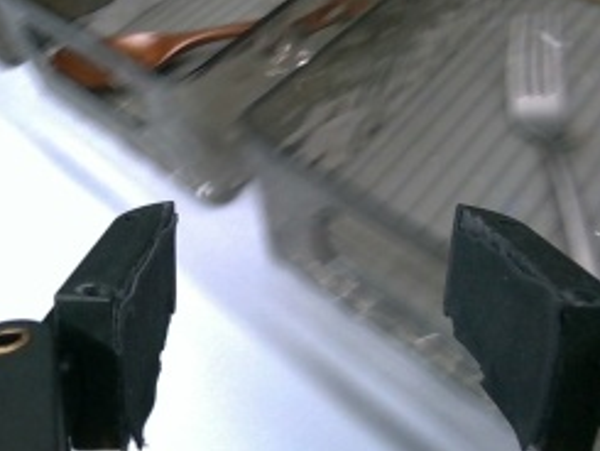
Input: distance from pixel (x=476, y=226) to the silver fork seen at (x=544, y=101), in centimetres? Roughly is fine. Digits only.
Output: 20
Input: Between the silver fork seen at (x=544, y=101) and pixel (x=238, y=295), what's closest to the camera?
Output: pixel (x=238, y=295)
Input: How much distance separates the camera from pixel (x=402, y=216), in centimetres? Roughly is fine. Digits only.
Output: 23
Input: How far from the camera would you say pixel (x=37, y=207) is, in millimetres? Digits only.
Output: 249
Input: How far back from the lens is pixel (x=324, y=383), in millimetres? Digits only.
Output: 196
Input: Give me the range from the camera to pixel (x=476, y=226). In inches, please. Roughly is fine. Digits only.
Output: 4
